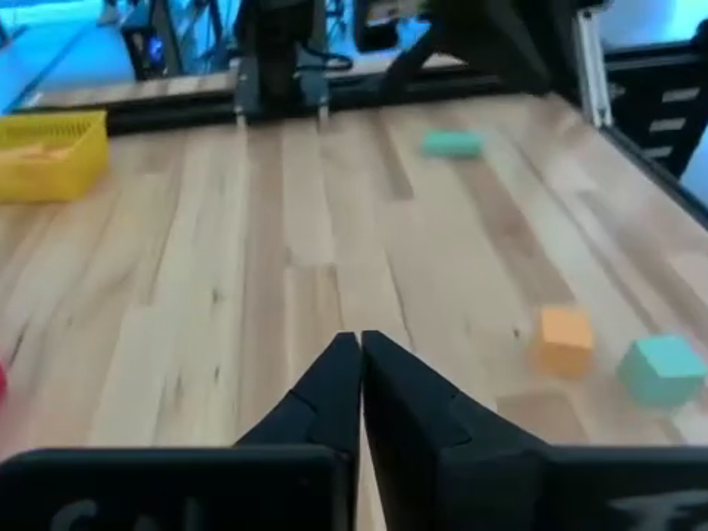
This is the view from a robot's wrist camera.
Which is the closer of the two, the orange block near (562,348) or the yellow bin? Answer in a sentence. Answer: The orange block is nearer.
